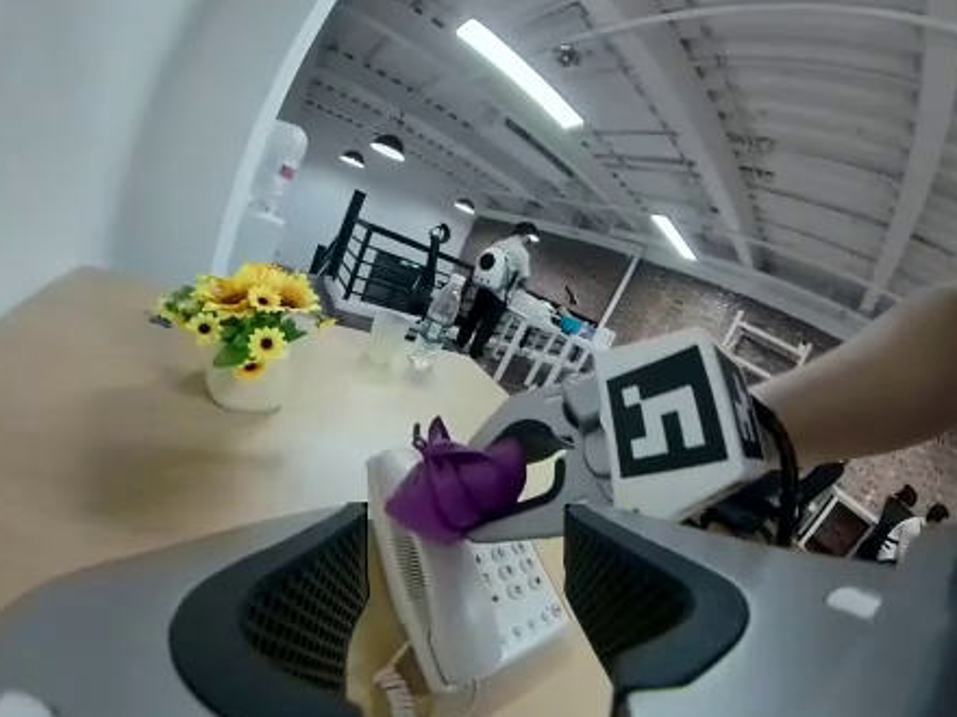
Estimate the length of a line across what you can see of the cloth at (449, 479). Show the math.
Real size ≈ 7.1 cm
Edges: (416, 464), (511, 507)
Size in pixels = √((511 - 416)² + (507 - 464)²) = 104 px
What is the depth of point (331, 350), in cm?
63.9
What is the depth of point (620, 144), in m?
3.04
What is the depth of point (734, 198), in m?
2.36
